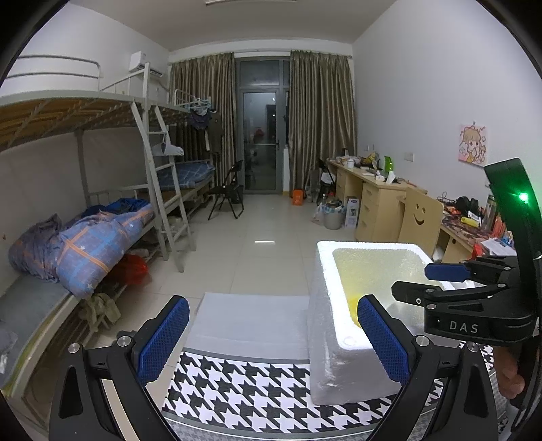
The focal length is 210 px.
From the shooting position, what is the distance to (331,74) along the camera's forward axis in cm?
270.1

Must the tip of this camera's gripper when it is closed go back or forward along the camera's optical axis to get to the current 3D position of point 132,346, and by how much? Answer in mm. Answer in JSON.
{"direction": "back", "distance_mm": 70}

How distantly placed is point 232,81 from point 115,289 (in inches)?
135.97

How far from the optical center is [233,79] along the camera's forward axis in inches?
109.34

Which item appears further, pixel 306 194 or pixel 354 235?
pixel 306 194

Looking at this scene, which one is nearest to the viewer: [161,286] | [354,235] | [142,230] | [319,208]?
[142,230]

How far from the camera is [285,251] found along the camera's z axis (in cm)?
203.8

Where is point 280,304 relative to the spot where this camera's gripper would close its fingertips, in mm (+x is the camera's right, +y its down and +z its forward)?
(16, 101, 267)

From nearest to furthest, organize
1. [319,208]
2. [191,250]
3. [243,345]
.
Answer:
1. [243,345]
2. [191,250]
3. [319,208]

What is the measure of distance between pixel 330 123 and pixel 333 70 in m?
1.04

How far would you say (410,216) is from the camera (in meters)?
1.07

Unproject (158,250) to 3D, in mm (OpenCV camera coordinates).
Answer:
(-1131, 138, 1847)

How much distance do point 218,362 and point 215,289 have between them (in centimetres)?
131.6

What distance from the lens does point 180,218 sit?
2034 millimetres

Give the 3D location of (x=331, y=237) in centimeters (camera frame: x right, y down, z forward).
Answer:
(66.7, 1.2, 230.4)

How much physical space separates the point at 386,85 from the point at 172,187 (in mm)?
3159

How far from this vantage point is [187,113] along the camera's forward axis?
83.62 inches

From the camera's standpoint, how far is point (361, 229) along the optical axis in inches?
78.10

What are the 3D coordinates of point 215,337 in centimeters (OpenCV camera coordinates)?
(-9.9, 17.4, 32.1)

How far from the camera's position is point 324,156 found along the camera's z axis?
132.35 inches

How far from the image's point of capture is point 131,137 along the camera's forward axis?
2186 mm

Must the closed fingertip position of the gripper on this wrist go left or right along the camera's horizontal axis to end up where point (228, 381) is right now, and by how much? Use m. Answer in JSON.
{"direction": "left", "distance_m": 0.063}

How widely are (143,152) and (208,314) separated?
125.26 inches

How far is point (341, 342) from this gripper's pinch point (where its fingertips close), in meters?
0.07

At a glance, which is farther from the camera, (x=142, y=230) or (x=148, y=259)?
(x=148, y=259)

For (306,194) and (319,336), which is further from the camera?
(306,194)

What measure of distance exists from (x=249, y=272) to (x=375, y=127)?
8.519 feet
